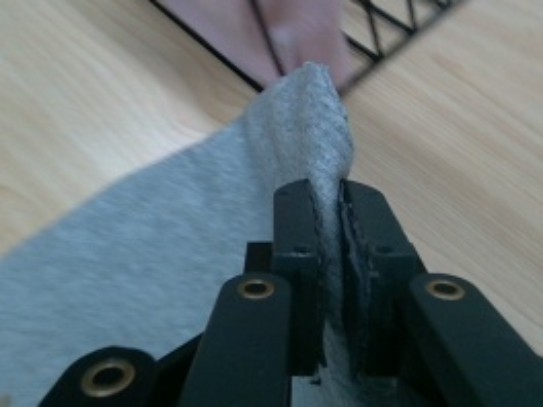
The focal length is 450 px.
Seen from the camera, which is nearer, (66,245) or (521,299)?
(521,299)

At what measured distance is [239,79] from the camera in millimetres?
256

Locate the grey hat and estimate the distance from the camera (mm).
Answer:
[161,251], 207 mm

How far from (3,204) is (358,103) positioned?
19.1cm

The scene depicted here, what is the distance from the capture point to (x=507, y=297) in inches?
7.42

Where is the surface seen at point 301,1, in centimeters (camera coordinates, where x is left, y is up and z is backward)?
(-1.3, 8.8, -19.0)

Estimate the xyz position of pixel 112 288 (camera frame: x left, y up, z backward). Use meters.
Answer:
(0.070, -0.038, -0.201)

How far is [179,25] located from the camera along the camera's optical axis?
28.0 centimetres

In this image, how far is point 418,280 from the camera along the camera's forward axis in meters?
0.07

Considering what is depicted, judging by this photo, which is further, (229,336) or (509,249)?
(509,249)

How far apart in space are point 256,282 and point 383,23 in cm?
24.1

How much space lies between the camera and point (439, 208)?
0.21 meters

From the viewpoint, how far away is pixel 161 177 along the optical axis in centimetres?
22.3

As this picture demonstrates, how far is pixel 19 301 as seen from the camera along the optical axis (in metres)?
0.20

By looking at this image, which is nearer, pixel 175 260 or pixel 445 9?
pixel 175 260

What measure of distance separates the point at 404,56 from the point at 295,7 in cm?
9.1

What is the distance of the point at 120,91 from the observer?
0.847 feet

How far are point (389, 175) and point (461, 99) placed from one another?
65 mm
